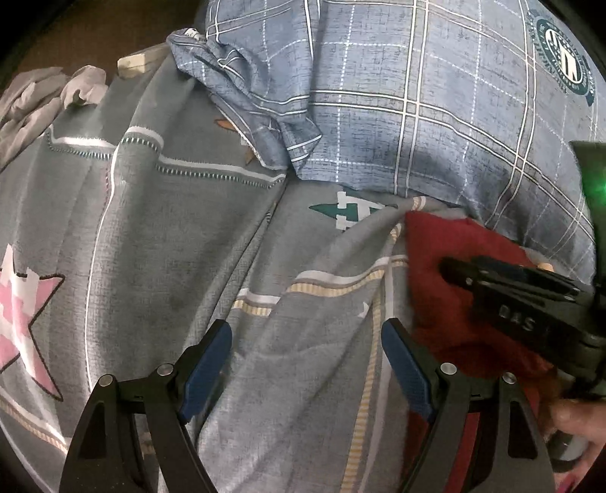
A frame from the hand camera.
From the viewpoint of this photo, point (369, 310) is 6 in away.
Between point (315, 161) and point (256, 375), the distance is 9 in.
Point (256, 375) sits 5 in from the camera.
The distance from the camera to point (226, 112) is 8 in.
Point (315, 161) sits 10 in from the camera.
Point (338, 180) lies at roughly 10 in from the camera.
